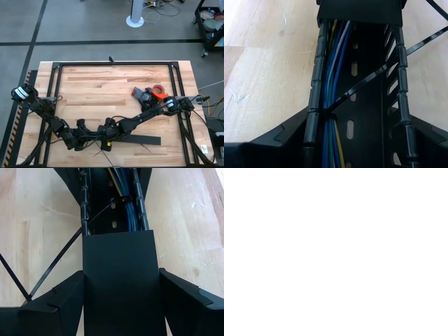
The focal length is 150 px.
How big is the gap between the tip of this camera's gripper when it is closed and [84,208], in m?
0.059

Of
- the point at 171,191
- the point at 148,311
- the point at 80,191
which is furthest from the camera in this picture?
the point at 171,191

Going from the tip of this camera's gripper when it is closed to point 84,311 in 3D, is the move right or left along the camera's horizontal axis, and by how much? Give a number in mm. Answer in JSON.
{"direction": "left", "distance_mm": 26}

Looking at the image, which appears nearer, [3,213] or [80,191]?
[80,191]

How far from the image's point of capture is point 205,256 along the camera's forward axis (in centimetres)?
13.1

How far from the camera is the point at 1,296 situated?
0.133 metres

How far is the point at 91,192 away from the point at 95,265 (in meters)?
0.071

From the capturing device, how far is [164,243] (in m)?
0.135

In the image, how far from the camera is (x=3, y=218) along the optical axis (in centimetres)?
15.2

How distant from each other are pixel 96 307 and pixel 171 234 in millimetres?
93

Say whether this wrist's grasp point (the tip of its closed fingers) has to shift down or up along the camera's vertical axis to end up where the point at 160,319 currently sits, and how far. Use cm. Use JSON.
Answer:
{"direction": "down", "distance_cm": 1.9}

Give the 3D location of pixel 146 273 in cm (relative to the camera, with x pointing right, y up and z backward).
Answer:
(2.0, -1.3, -8.9)

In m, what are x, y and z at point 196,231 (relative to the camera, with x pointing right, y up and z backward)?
(0.076, 0.018, -0.136)

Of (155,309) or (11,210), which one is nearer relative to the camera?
(155,309)

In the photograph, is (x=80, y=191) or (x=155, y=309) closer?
(x=155, y=309)

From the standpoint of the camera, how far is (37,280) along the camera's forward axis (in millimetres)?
135

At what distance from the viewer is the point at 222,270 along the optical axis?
0.127 m

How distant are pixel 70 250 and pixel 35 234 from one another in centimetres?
4.0

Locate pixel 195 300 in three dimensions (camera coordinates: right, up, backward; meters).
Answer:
(0.035, -0.020, -0.063)

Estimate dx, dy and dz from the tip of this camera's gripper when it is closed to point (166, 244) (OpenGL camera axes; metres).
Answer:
(0.038, 0.025, -0.026)

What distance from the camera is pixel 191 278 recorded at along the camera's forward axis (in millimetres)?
127

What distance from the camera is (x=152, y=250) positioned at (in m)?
0.093

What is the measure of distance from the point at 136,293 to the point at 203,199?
117 millimetres

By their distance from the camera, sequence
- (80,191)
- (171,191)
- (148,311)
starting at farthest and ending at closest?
(171,191) > (80,191) > (148,311)

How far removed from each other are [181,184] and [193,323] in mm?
130

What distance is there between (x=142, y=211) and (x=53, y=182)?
105 millimetres

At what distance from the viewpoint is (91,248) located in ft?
0.310
